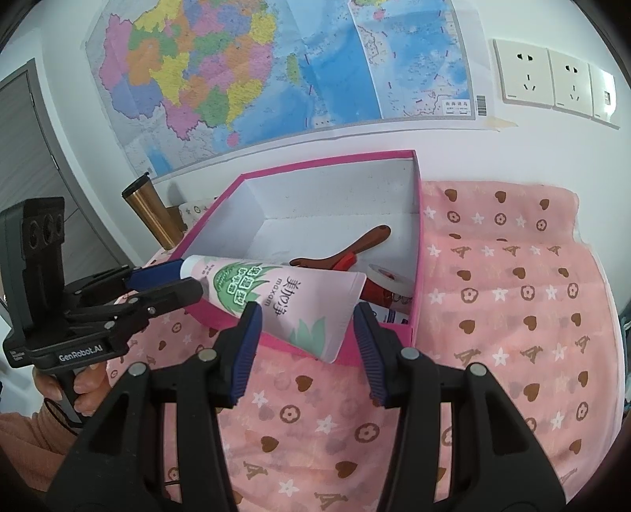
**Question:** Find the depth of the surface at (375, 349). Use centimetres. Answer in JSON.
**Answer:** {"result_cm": 8.0}

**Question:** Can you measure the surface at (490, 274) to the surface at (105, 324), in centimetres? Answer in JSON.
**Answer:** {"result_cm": 35.4}

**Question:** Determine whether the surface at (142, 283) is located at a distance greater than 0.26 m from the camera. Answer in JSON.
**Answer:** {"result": false}

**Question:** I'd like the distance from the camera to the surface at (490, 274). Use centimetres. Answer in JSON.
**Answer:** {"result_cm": 22.7}

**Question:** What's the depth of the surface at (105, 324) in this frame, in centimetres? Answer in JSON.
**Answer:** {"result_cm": 9.1}

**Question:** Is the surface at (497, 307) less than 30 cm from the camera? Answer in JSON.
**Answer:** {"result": true}

